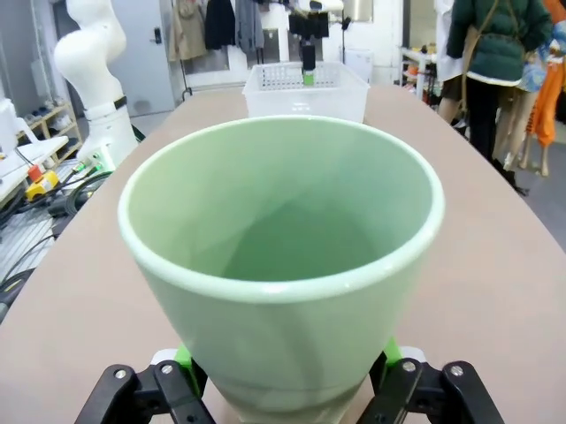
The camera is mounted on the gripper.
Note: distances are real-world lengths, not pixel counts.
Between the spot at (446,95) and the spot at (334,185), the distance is 85.9in.
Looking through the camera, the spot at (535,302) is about 8.5in away.
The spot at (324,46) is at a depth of 131.7in.
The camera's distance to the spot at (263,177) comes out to 4.8in.
